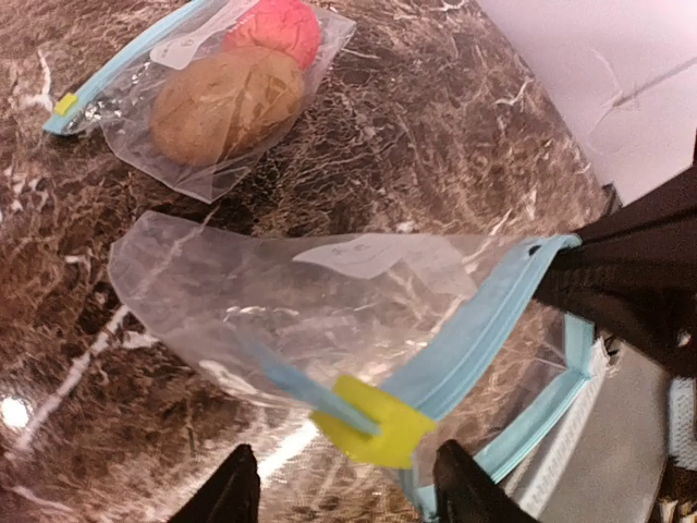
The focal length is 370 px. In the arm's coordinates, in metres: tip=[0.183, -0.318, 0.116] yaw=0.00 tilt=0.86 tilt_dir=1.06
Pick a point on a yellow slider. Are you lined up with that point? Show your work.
Yellow slider: pixel (403, 424)
Spot straight below the gripper: (247, 419)
Gap right in the image ≈ -0.003 m
Gap up in the image ≈ 0.013 m
Image right, in the arm's axes = (cos(yaw), sin(yaw)) = (cos(0.00), sin(0.00)) = (1.000, 0.000)
Image up, in the arm's axes = (-sin(yaw), cos(yaw)) = (0.000, 1.000)
Move = gap right * image right + gap up * image up = -0.003 * (1.000, 0.000) + 0.013 * (0.000, 1.000) = (-0.003, 0.013) m
Goal = tip + move = (0.183, -0.318) + (-0.003, 0.013) = (0.180, -0.305) m
Distance to move = sqrt((-0.003)^2 + 0.013^2) = 0.013 m
Lined up (within 0.02 m)? 0.013 < 0.02, so yes
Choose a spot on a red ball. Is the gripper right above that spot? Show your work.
Red ball: pixel (284, 26)
Spot straight below the gripper: (247, 419)
Gap right in the image ≈ -0.011 m (measured in the arm's xy plane; from this camera angle, the point appears right of the landing spot)
Gap up in the image ≈ 0.214 m
Image right, in the arm's axes = (cos(yaw), sin(yaw)) = (cos(0.00), sin(0.00)) = (1.000, 0.000)
Image up, in the arm's axes = (-sin(yaw), cos(yaw)) = (0.000, 1.000)
Move = gap right * image right + gap up * image up = -0.011 * (1.000, 0.000) + 0.214 * (0.000, 1.000) = (-0.011, 0.214) m
Goal = tip + move = (0.183, -0.318) + (-0.011, 0.214) = (0.172, -0.104) m
Distance to move = sqrt((-0.011)^2 + 0.214^2) = 0.214 m
Lined up (within 0.02 m)? 0.214 >= 0.02, so no
